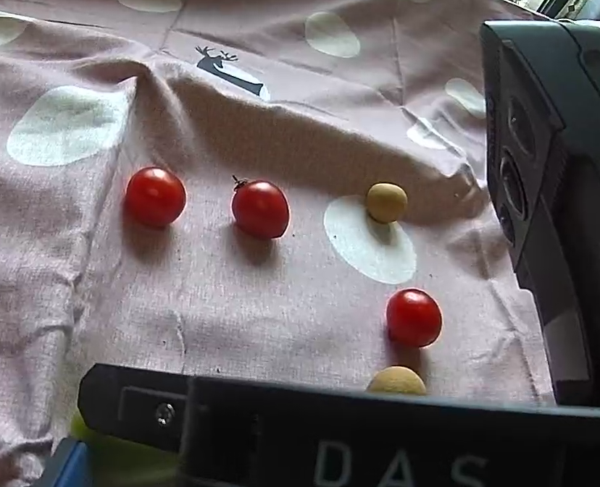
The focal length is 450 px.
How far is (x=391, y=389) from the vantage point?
0.565ft

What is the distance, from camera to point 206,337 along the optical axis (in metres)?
0.17

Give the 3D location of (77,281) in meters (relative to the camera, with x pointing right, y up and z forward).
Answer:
(-0.072, -0.011, 0.133)

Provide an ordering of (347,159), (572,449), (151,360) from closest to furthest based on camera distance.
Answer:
(572,449) < (151,360) < (347,159)

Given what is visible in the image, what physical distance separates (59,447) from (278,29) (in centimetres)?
44.1

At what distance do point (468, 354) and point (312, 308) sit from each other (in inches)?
3.98

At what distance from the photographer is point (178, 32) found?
1.223 ft

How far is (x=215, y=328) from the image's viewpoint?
0.18m

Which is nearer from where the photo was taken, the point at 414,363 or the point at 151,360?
the point at 151,360

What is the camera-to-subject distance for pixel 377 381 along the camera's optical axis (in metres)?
0.18

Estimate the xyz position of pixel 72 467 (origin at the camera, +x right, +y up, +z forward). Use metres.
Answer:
(-0.052, -0.052, 0.085)

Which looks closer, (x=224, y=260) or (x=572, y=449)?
(x=572, y=449)

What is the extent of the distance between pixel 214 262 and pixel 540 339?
20.1cm

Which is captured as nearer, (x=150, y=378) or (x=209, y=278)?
(x=150, y=378)

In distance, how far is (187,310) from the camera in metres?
0.18

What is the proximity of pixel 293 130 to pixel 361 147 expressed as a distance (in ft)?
0.16

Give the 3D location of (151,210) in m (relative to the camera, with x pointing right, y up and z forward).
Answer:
(-0.065, 0.016, 0.190)

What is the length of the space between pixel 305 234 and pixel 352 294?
0.04 m

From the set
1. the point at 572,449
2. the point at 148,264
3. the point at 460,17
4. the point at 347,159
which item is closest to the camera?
the point at 572,449

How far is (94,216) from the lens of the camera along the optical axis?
153 millimetres

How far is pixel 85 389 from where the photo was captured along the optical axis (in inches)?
3.91

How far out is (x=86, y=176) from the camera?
0.532 ft

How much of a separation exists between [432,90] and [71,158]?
1.463 feet
